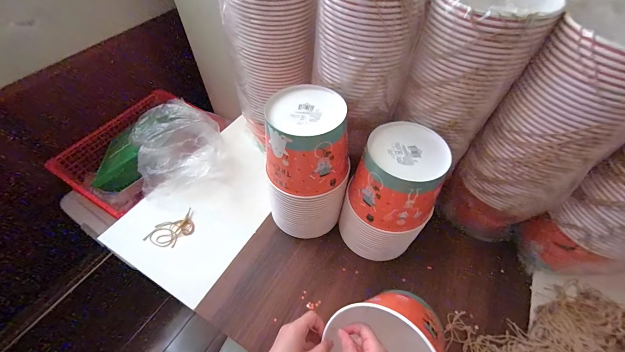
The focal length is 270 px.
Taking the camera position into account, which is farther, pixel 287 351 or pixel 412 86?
pixel 412 86

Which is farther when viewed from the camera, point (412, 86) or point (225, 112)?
point (225, 112)

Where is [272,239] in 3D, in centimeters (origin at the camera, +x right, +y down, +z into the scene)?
(-8.9, 14.2, 60.7)

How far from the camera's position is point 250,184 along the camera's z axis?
0.720 m

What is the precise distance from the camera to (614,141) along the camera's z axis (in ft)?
1.179

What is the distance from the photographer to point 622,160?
0.396m

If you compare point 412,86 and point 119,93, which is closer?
point 412,86

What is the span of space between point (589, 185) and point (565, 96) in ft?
0.623

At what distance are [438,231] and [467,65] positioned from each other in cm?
35.1

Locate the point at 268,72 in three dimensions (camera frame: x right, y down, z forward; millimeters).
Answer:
(-90, -212, 562)

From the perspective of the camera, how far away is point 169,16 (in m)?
1.006

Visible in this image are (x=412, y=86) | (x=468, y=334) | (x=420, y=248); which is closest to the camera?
(x=412, y=86)

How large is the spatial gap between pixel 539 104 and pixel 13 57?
1208mm

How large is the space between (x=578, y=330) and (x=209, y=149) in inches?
31.50

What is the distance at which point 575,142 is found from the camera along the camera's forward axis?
14.76 inches

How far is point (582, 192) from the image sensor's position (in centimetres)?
45.4

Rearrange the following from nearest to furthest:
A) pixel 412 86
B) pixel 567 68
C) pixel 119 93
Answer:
pixel 567 68 → pixel 412 86 → pixel 119 93

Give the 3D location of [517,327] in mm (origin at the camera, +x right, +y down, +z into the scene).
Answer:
(385, 284, 514)

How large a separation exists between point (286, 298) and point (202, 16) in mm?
1019

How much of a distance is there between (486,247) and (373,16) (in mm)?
514

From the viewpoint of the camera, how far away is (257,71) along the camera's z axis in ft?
1.822

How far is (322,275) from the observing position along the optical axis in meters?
0.564

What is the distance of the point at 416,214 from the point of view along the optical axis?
1.503 feet
